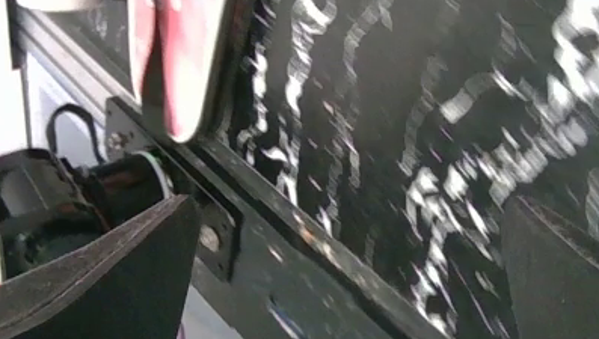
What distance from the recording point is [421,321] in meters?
0.37

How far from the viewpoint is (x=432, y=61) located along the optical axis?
30.8 centimetres

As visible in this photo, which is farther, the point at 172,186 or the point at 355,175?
the point at 172,186

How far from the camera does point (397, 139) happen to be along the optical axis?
341 mm

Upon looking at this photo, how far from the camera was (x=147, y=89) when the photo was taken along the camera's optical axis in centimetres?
49.6

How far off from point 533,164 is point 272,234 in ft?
0.75

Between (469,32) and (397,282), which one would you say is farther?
(397,282)

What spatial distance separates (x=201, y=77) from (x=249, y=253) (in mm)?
139

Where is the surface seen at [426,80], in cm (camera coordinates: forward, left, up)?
(31.5, -6.2, 4.4)

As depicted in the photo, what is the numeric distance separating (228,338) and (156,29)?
0.847ft

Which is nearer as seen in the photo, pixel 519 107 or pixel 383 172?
pixel 519 107

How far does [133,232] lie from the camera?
120 mm

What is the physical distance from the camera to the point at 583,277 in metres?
0.10

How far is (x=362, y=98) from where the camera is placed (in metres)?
0.35

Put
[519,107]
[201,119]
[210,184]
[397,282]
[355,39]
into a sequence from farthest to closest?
[210,184]
[201,119]
[397,282]
[355,39]
[519,107]

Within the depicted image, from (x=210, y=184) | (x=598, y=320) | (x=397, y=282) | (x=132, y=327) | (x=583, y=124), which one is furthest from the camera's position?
(x=210, y=184)

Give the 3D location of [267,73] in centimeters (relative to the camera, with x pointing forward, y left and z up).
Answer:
(41.2, 1.9, 6.1)

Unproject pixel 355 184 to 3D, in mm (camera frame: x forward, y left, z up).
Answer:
(379, -33, -8)

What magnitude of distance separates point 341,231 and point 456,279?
0.280 feet

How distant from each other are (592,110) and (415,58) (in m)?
0.09

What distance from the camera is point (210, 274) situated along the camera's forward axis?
1.806 ft

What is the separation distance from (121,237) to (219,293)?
0.44m

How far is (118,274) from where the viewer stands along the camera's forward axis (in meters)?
0.11
